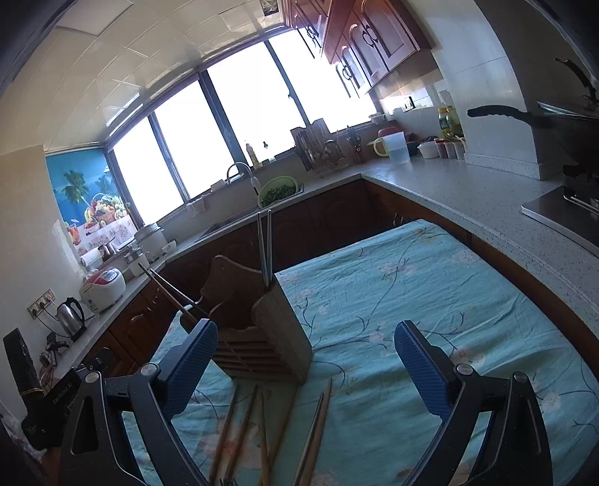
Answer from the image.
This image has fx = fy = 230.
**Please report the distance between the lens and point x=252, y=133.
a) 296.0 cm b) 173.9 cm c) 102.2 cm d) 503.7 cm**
b)

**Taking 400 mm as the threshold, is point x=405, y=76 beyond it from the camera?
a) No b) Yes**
b)

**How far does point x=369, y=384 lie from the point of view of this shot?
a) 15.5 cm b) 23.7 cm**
b)

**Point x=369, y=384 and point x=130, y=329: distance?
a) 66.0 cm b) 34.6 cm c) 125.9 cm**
c)

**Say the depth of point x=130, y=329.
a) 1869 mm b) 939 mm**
b)

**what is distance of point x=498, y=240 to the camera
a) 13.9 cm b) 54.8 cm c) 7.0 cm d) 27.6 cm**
d)

